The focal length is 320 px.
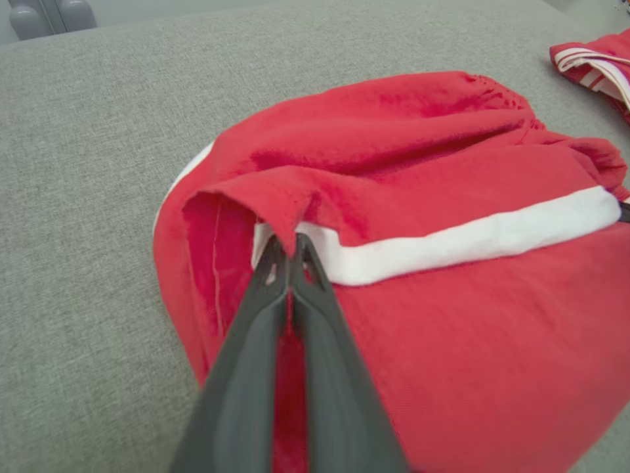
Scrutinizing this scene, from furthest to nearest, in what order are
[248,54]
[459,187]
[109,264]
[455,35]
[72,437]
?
[455,35] > [248,54] > [459,187] > [109,264] > [72,437]

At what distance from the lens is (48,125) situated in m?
0.146

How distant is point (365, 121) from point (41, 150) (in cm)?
15.7

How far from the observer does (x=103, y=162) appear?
0.143 meters

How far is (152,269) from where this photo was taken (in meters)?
0.126

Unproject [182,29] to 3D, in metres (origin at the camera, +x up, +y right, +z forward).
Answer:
(0.149, -0.095, 0.213)

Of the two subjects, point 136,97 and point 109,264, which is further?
point 136,97

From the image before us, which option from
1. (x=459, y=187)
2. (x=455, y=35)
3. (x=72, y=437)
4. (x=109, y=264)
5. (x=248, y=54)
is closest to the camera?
(x=72, y=437)

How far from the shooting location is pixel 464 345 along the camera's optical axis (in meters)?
0.114

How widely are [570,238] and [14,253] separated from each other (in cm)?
23.8

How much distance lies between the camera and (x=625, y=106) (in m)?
0.280

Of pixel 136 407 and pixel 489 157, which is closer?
pixel 136 407

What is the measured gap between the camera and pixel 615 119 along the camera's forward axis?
0.909ft

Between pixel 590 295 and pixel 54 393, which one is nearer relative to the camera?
pixel 54 393

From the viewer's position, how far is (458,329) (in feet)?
0.376

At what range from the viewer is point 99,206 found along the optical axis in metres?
0.132

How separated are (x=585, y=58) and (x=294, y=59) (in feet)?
0.787

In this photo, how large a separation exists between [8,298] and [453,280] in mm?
169

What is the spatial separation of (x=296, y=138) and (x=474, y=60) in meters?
0.220

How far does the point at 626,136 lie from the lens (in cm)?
26.9

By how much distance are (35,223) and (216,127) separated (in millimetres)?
97

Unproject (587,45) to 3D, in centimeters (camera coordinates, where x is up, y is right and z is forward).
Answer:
(17.2, 24.6, 29.6)

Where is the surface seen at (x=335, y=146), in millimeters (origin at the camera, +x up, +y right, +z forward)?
(38, 8, 134)
